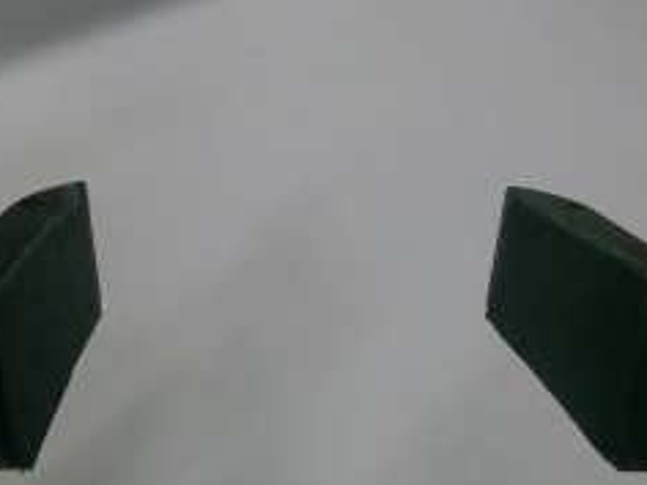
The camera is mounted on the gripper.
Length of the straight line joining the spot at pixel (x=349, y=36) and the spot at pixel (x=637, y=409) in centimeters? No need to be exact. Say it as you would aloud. Nineteen centimetres
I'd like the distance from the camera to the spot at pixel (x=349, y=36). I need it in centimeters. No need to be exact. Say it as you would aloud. Twenty-four centimetres
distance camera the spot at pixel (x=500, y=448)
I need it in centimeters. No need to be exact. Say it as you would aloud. Sixteen centimetres
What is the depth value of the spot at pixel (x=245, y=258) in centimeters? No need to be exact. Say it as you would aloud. Seventeen centimetres
